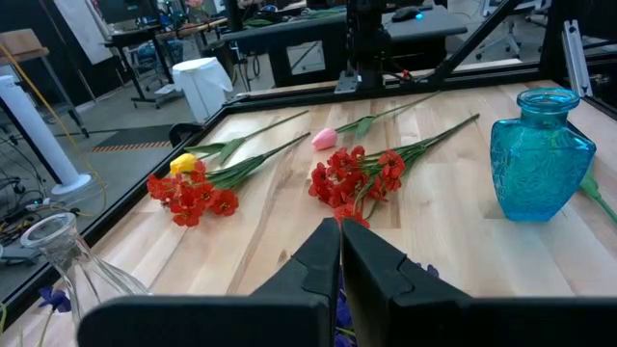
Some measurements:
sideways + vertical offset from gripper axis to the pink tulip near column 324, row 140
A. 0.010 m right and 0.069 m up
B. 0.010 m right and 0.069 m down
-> B. 0.010 m right and 0.069 m down
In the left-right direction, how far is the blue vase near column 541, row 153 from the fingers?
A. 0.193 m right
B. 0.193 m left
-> A. 0.193 m right
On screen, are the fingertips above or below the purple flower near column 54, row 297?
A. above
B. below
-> A. above
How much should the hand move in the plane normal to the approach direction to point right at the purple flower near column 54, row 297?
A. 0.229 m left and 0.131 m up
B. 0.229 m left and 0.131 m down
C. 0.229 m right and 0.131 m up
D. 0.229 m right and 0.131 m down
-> B. 0.229 m left and 0.131 m down
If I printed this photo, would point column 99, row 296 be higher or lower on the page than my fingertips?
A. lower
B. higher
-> A. lower
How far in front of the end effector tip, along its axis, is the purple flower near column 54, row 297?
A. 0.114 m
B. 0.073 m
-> A. 0.114 m
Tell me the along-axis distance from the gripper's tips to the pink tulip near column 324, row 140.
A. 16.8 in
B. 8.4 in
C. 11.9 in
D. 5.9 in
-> A. 16.8 in
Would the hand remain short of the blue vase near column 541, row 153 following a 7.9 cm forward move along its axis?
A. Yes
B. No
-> A. Yes
